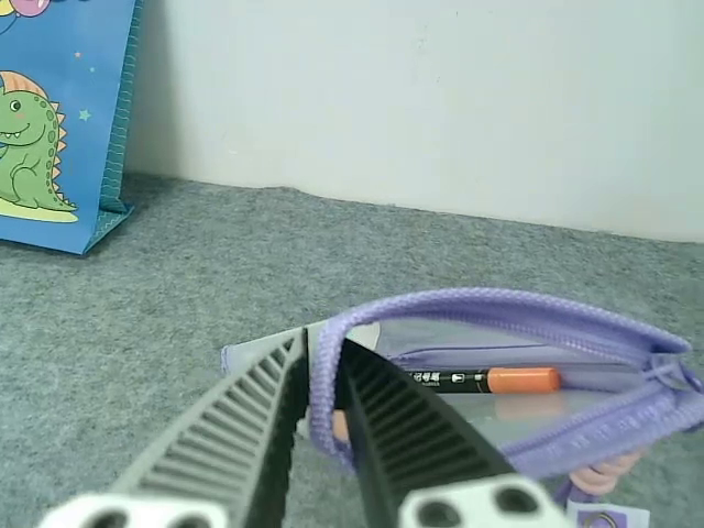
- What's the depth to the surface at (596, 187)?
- That's 48.0 cm.
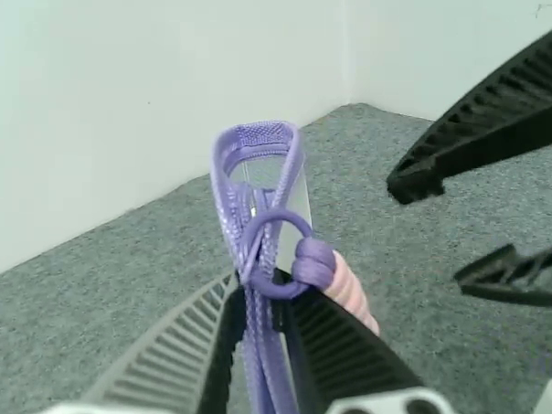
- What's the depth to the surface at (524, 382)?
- That's 29.4 cm.
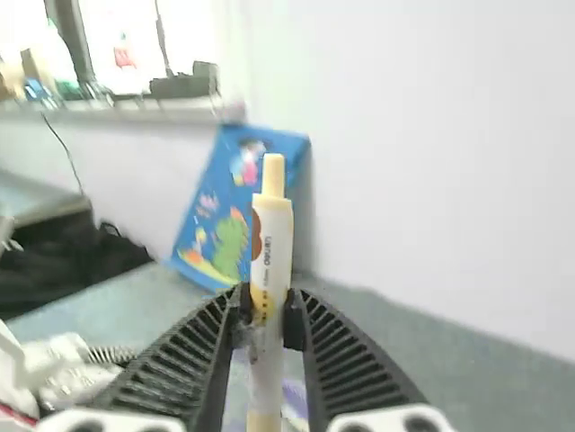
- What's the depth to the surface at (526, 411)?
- That's 39.1 cm.
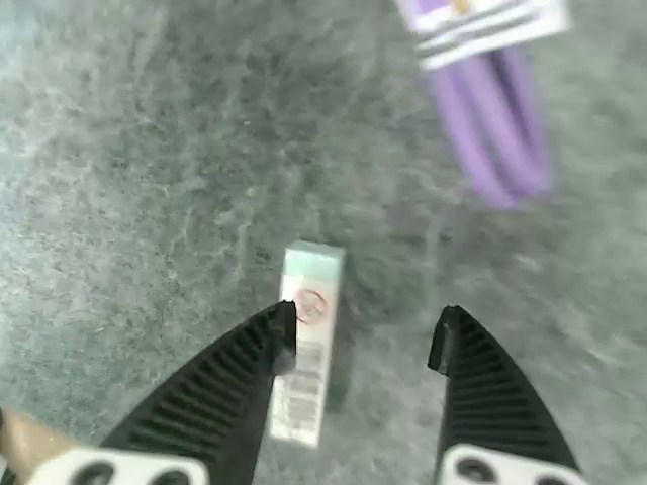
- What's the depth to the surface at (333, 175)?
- That's 14.2 cm.
